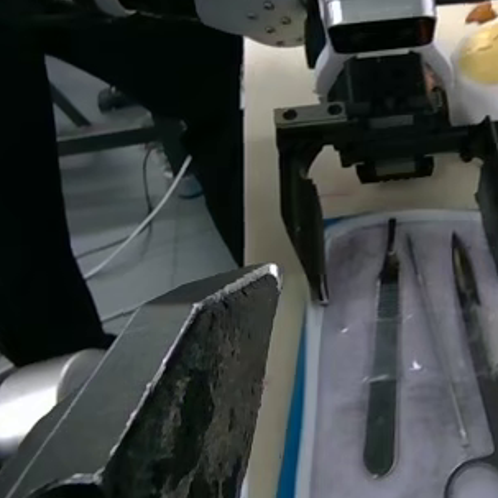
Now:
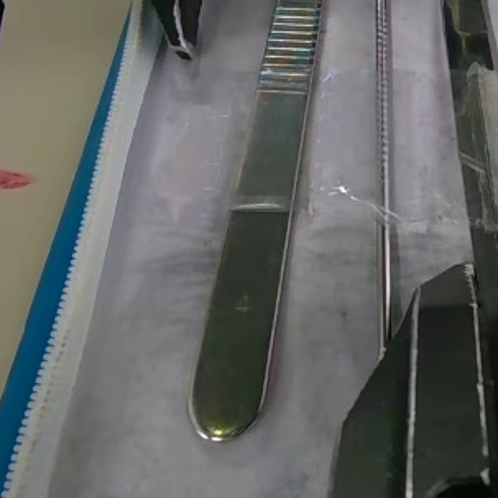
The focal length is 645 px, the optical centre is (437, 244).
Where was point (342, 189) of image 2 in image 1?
[419, 367]
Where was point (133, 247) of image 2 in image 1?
[327, 402]
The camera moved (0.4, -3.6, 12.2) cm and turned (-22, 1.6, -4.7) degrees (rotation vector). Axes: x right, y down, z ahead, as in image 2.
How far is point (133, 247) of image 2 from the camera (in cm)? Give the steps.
Match in image 1: (327, 402)
Lens distortion: small
With the camera's turn undone = (327, 402) rotated by (22, -1.6, 4.7) degrees = (308, 141)
Disparity in x = 308 − 133 = 175 px
Pixels from centre = 308 − 437 = -129 px
Depth = (focal length × move right − pixels from centre × move ahead) / disparity = (645 × 0.4 − (-129) × 12.2) / 175 = (258 − (-1573.8)) / 175 = 1831.8 / 175 = 10.5 cm
